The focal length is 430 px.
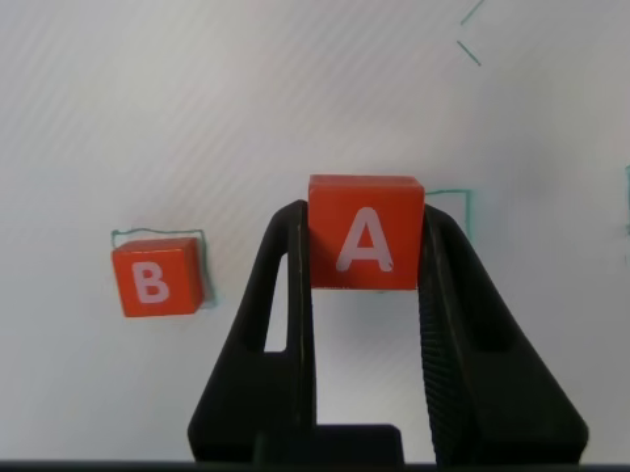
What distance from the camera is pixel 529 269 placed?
0.180 meters

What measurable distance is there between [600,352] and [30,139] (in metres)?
0.262

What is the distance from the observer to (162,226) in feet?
0.590

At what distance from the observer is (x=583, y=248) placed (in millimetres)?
177

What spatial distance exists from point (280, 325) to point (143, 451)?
0.098m

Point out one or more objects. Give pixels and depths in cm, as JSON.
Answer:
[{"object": "block", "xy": [366, 232], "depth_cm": 10.9}]

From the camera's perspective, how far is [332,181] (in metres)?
0.112

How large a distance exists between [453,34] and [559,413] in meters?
0.139

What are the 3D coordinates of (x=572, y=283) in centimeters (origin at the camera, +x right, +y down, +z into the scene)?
(11.2, 2.1, 18.1)

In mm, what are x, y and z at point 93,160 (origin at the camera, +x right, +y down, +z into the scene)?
(-90, -31, 173)

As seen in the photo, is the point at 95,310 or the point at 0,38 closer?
the point at 0,38

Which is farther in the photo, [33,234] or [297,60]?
[33,234]

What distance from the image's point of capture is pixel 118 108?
0.168 metres

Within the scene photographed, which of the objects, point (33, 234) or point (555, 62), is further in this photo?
point (33, 234)

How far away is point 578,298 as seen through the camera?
183 millimetres

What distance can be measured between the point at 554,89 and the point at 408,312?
10.7 cm

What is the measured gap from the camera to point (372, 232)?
0.358ft

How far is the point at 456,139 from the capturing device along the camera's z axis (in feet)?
0.547
